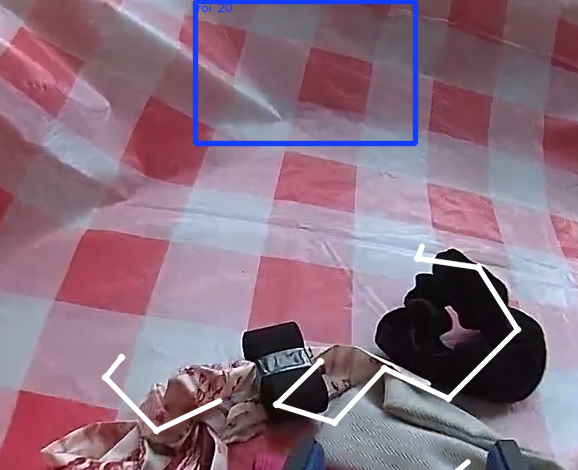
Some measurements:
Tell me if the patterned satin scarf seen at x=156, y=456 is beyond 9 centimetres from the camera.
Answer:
Yes.
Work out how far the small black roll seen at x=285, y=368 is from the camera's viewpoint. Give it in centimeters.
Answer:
21.7 centimetres.
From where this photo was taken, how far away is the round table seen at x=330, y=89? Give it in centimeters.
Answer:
40.3 centimetres.
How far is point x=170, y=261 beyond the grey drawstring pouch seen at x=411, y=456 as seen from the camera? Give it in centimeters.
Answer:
10.2 centimetres.
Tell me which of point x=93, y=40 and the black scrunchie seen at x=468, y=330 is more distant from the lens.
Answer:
Point x=93, y=40.
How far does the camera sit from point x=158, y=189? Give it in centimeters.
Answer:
32.6 centimetres.
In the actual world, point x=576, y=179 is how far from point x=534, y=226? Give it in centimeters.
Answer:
9.2 centimetres.
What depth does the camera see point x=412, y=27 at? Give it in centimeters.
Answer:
41.2 centimetres.
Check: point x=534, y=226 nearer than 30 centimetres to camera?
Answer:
No.
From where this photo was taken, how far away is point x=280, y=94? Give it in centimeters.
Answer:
39.6 centimetres.
